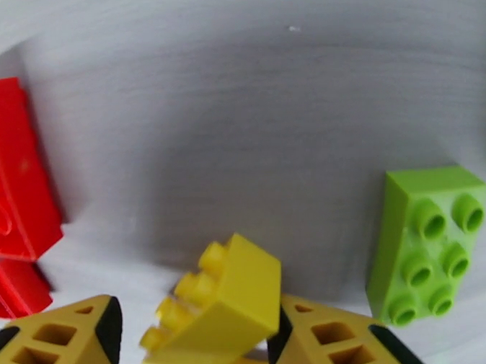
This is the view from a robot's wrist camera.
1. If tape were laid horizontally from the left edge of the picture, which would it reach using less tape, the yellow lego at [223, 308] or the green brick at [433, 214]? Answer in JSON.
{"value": "the yellow lego"}
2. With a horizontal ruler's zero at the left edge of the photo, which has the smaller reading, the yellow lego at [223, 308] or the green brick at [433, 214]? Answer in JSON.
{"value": "the yellow lego"}
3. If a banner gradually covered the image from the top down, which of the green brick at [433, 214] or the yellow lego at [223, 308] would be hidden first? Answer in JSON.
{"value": "the green brick"}
